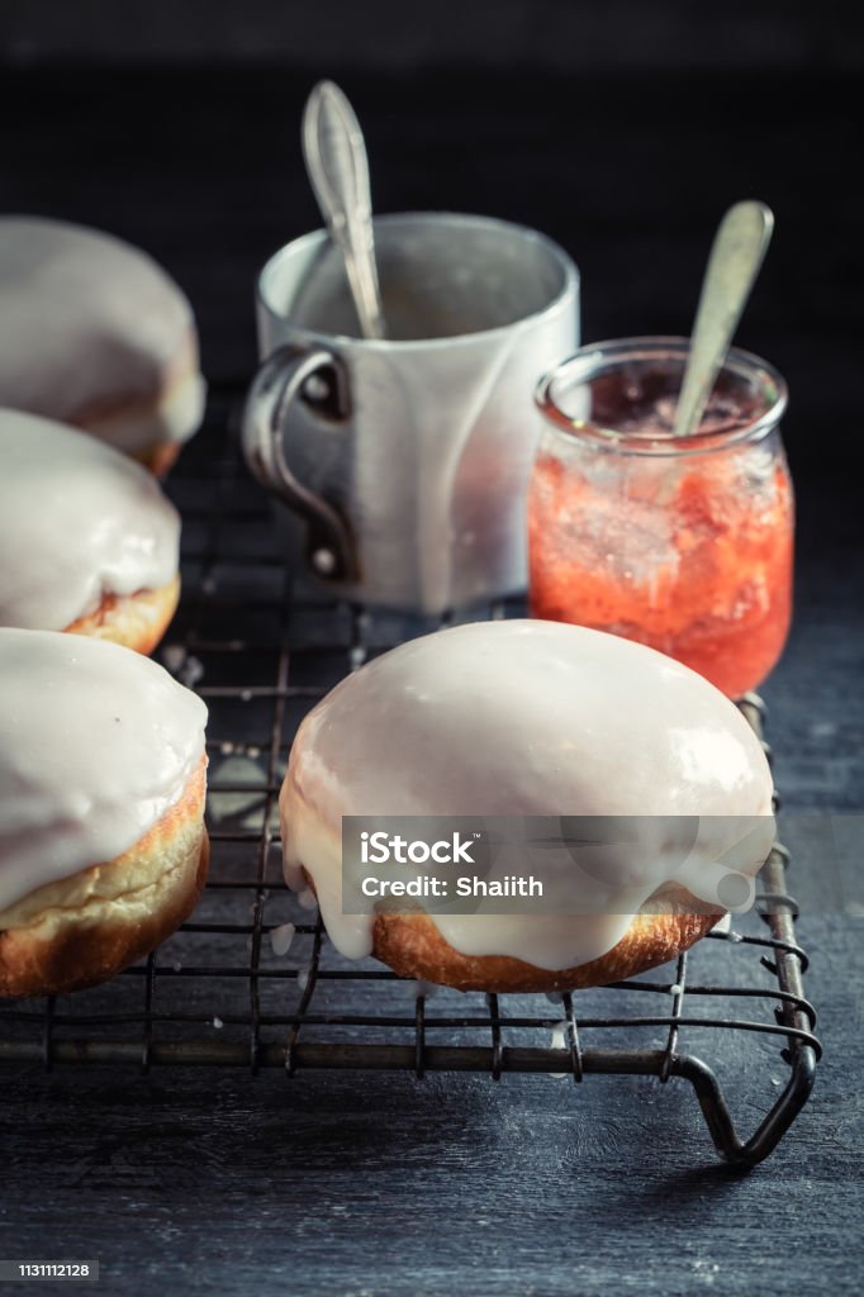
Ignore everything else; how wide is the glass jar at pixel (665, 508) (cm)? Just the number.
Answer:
6.1
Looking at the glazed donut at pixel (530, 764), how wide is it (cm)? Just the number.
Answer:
9.4
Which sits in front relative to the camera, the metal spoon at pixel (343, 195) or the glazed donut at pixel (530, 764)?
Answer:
glazed donut
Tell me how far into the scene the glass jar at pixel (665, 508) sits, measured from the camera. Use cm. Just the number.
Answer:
59.1
